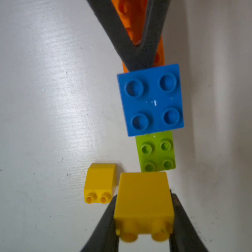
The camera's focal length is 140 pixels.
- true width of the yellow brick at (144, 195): 1.2 in
